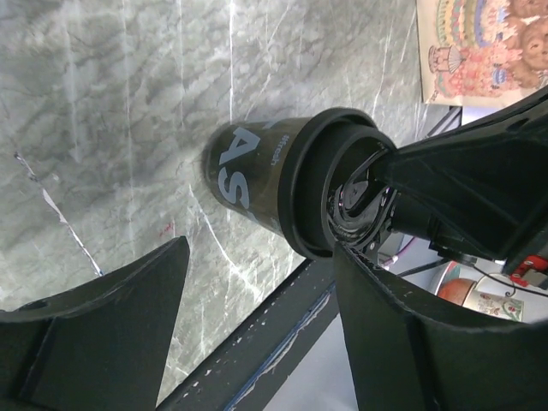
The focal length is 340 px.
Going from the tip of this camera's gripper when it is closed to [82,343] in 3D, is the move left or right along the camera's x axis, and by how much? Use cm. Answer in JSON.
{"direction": "left", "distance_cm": 3.4}

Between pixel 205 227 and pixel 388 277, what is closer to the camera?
pixel 388 277

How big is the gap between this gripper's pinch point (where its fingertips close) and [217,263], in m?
0.132

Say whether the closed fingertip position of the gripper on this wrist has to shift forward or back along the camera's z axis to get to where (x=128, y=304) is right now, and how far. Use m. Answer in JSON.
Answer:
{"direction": "back", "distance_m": 0.059}

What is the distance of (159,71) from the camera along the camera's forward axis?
200mm

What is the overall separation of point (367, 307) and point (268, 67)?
217 millimetres

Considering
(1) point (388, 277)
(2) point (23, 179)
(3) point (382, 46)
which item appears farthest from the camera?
(3) point (382, 46)

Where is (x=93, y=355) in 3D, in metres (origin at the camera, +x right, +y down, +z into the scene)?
(-0.039, 0.033, 0.073)

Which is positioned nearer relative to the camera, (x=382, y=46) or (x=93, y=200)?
(x=93, y=200)

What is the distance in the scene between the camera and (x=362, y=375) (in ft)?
0.333

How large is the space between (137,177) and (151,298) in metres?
0.120

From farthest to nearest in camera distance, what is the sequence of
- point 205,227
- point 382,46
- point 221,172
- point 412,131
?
point 412,131, point 382,46, point 205,227, point 221,172

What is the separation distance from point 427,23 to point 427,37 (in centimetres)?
1.7

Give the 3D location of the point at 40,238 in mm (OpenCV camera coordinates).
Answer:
(-123, 16, 175)

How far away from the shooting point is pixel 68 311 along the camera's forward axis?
7.1cm

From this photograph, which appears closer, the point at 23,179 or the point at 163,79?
the point at 23,179

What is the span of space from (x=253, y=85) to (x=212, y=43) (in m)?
0.045

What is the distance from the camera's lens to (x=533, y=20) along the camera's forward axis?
35.1 centimetres

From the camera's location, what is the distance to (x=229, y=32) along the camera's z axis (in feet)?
0.748

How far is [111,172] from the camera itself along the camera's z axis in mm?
194

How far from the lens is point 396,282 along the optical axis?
0.316 feet

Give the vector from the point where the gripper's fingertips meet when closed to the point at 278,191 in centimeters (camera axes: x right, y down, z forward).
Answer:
(0.9, -2.6, 2.2)

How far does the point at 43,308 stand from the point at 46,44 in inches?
5.59

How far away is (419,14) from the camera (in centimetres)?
41.6

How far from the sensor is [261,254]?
0.310m

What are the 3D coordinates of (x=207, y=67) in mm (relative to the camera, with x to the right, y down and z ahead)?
(-43, -94, 223)

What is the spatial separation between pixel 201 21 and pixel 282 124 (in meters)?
0.088
